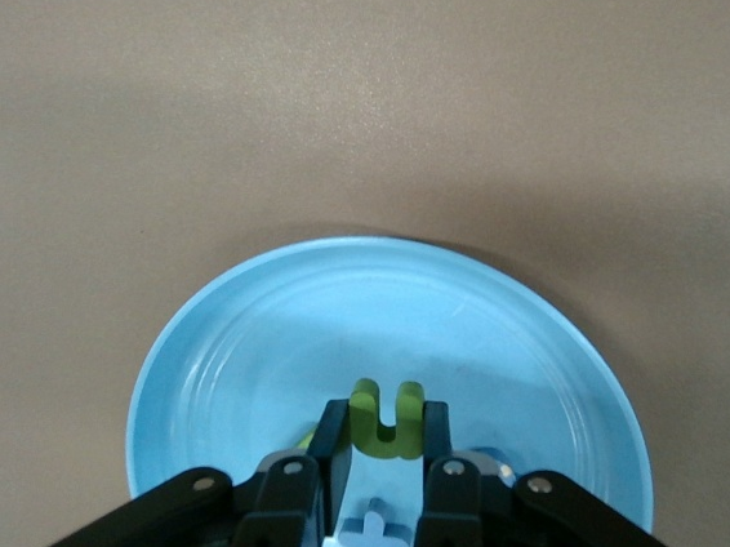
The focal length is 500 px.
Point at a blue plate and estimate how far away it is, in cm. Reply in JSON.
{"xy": [276, 338], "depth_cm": 19.9}
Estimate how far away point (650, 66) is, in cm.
16.7
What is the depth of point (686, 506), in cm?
19.5
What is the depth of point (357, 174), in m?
0.188
